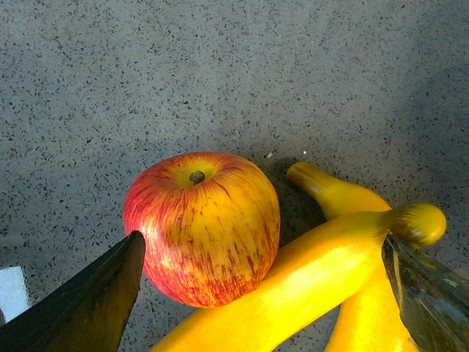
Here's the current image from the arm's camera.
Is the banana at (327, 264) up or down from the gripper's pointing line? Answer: Move the gripper down.
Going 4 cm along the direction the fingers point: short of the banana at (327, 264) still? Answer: No.
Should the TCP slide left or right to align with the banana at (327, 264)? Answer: My answer: right.
